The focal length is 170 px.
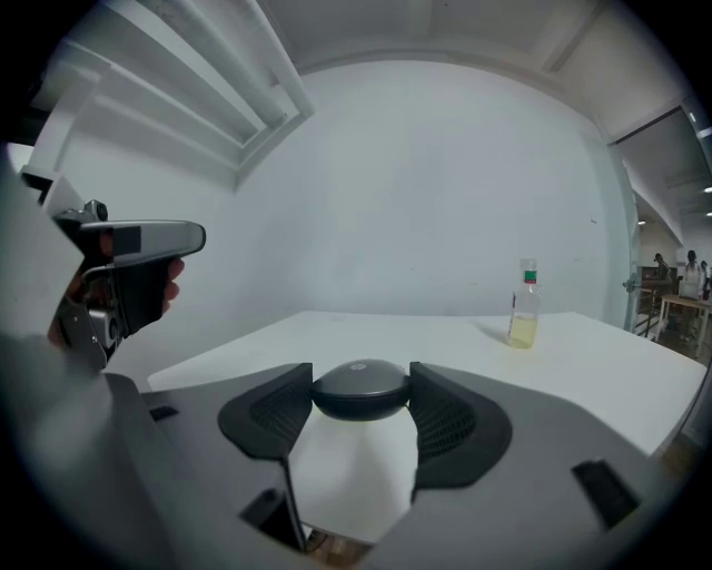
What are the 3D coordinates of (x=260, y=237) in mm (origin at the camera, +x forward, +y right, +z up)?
(808, -527, 248)

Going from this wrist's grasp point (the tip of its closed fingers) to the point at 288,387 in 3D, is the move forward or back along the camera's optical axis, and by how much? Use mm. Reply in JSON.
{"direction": "back", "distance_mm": 39}

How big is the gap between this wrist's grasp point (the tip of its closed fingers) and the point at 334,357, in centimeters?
24.0

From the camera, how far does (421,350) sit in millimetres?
337

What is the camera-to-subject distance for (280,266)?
0.803m

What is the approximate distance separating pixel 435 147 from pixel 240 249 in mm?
1142

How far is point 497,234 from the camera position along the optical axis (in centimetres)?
61.6

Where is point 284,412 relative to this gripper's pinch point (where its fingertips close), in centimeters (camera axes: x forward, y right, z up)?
(-4.5, -2.7, -0.5)

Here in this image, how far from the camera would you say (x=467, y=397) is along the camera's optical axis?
0.049m

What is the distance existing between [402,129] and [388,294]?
0.793 metres

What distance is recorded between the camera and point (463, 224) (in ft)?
2.096

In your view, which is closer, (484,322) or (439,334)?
(439,334)

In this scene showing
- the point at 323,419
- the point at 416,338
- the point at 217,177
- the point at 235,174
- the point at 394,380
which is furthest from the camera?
the point at 235,174

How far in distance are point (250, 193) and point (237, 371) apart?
0.955 m

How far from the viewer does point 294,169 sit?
73.6 cm

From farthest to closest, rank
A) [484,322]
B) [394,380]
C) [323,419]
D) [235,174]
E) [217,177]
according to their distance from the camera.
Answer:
[235,174] → [217,177] → [484,322] → [323,419] → [394,380]

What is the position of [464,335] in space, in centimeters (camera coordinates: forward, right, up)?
(38.1, 26.7, -13.1)

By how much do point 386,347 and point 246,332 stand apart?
930 mm

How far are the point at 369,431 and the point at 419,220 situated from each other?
71.6cm

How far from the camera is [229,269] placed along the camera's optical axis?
85.9 cm

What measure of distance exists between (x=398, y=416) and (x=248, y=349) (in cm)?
35.3

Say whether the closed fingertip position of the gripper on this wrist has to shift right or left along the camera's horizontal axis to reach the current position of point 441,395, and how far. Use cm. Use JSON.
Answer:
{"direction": "right", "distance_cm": 4.2}

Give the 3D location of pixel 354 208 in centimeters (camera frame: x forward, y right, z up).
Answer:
(70.8, -2.4, 33.4)

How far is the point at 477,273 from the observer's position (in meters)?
0.650

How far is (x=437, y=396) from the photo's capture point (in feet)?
0.207

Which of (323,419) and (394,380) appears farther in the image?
(323,419)

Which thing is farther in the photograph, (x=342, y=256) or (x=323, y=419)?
(x=342, y=256)
